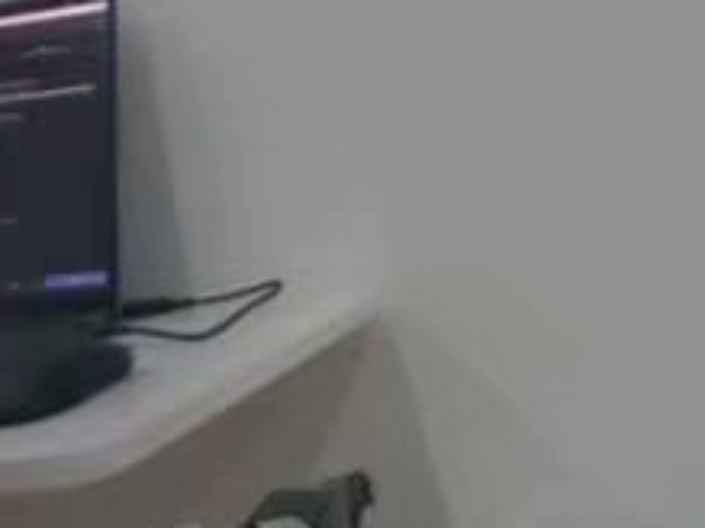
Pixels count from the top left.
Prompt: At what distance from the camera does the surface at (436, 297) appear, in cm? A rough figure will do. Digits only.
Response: 80

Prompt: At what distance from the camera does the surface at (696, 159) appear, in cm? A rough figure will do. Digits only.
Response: 71

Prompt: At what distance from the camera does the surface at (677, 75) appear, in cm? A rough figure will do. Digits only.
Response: 71

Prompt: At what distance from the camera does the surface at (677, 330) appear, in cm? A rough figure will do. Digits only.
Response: 73

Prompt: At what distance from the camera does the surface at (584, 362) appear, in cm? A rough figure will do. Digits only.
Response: 76

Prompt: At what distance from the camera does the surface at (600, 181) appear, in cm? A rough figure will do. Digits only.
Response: 74

